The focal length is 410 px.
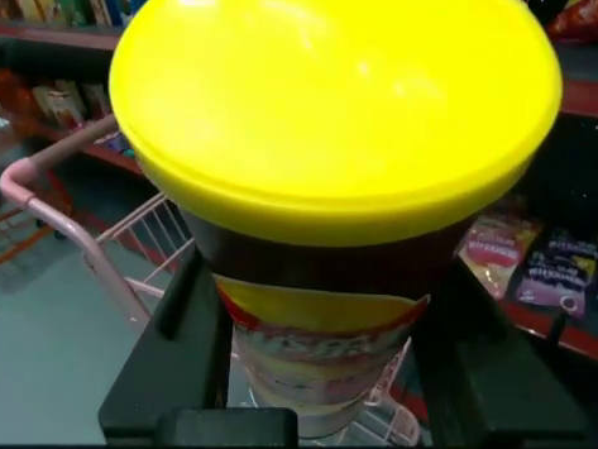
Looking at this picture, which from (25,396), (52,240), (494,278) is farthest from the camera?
(52,240)

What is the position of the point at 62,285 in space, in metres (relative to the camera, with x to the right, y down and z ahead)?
(-1.006, 0.259, 1.700)

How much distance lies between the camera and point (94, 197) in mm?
2176

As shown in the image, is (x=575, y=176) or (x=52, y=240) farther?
(x=52, y=240)

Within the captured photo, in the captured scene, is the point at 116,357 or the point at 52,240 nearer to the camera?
the point at 116,357

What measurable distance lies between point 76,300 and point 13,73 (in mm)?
947

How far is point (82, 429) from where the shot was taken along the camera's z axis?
122.7 cm

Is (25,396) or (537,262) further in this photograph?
(25,396)

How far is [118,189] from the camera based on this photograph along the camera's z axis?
85.88 inches

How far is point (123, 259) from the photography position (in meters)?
1.788

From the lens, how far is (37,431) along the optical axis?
123.7cm

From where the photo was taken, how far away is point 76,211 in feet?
6.895

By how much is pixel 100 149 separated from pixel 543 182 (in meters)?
1.373

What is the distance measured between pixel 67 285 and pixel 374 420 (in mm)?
1361

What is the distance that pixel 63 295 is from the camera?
5.437 feet

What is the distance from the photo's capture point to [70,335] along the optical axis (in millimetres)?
1501

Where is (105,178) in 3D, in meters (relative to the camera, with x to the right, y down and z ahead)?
(-1.090, -0.256, 2.276)

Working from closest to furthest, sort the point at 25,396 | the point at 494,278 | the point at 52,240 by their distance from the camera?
1. the point at 494,278
2. the point at 25,396
3. the point at 52,240

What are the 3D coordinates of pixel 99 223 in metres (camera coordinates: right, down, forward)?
(-0.994, -0.005, 2.006)

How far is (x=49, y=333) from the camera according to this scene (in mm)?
1519

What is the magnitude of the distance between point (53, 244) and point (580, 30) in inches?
81.92

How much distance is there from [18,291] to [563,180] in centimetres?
199.5

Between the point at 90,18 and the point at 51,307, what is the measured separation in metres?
1.103
